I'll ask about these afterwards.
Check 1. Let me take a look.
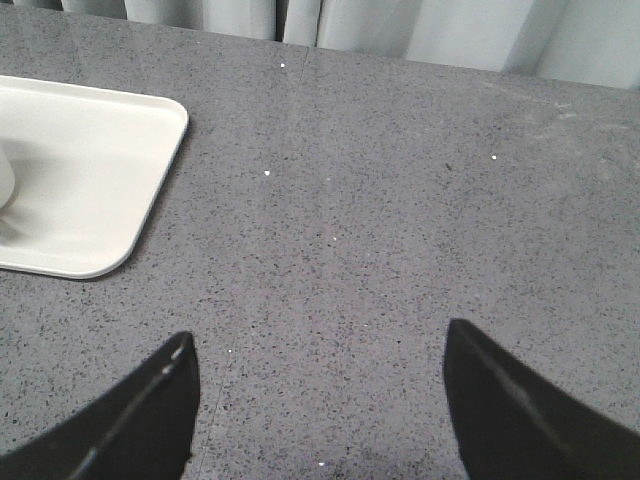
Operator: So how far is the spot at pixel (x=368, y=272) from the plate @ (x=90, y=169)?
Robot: ~267 mm
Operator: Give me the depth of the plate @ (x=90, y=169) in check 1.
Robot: ~448 mm
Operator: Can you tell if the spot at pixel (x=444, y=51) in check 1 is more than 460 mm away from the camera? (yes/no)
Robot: yes
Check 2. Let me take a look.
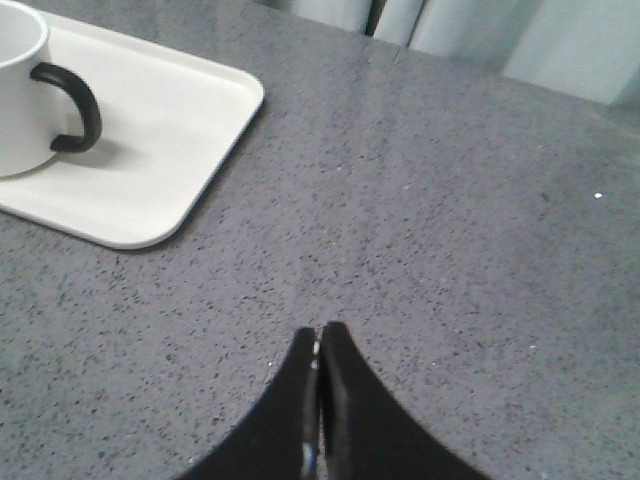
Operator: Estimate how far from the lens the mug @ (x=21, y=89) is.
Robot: ~311 mm
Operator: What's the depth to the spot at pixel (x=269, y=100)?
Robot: ~461 mm
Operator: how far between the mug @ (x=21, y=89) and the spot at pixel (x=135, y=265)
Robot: ~131 mm
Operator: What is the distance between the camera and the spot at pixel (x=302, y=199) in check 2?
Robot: ~382 mm
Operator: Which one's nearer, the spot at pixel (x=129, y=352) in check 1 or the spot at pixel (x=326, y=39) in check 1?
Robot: the spot at pixel (x=129, y=352) in check 1
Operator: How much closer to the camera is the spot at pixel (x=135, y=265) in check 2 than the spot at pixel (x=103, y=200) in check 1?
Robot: 107 mm
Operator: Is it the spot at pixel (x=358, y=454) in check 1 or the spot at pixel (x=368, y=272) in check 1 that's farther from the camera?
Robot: the spot at pixel (x=368, y=272) in check 1
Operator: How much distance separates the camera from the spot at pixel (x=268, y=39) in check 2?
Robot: ~535 mm
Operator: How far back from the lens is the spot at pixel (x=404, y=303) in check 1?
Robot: ~386 mm
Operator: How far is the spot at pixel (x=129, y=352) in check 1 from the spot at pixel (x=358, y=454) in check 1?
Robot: ~168 mm
